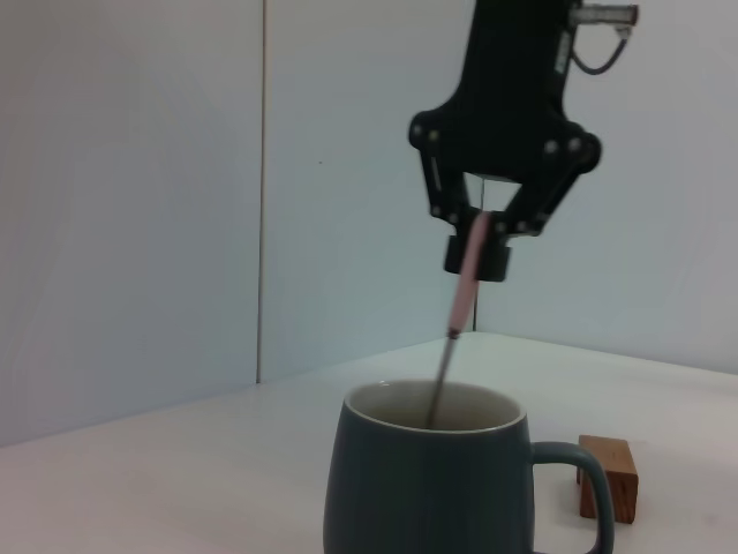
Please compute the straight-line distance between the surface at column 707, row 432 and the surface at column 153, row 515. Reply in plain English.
I get 45.6 centimetres.
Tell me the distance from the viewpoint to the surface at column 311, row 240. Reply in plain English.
Roughly 73.3 centimetres.
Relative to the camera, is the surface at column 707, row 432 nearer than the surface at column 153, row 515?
No.
